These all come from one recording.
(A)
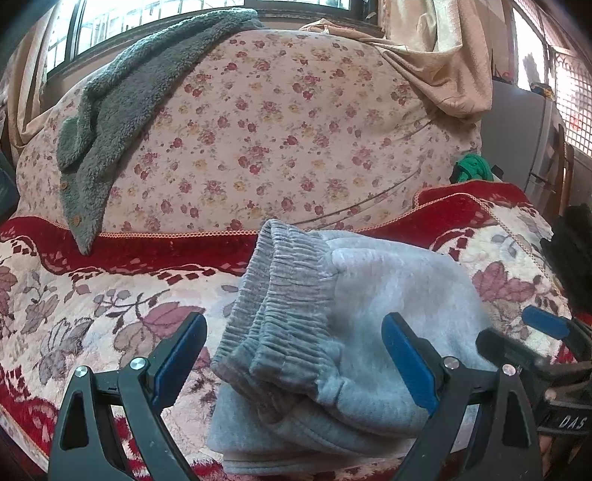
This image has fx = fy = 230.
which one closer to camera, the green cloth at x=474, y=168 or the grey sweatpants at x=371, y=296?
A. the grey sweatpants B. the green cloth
A
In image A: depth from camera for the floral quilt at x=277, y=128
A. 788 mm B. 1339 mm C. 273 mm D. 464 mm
D
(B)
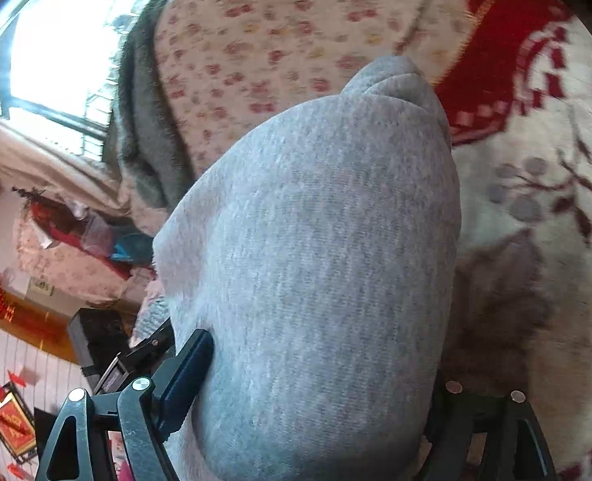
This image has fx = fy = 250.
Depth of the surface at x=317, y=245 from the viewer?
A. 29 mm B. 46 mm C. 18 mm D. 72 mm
D
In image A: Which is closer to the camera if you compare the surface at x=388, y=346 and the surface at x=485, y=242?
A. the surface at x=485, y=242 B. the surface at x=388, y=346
B
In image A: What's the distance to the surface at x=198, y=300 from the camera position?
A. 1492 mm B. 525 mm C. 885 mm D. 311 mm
D
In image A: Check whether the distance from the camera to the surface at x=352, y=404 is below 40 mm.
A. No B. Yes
A
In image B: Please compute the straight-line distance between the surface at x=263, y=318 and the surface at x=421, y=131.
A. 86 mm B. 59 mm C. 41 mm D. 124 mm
A
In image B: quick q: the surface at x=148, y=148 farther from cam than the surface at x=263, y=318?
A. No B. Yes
B
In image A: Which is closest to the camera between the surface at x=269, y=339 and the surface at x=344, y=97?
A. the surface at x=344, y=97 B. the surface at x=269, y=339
B
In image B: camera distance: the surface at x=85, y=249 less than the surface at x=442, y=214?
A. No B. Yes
A
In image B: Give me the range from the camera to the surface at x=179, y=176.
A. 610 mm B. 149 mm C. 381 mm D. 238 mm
A
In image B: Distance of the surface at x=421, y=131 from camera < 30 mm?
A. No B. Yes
A
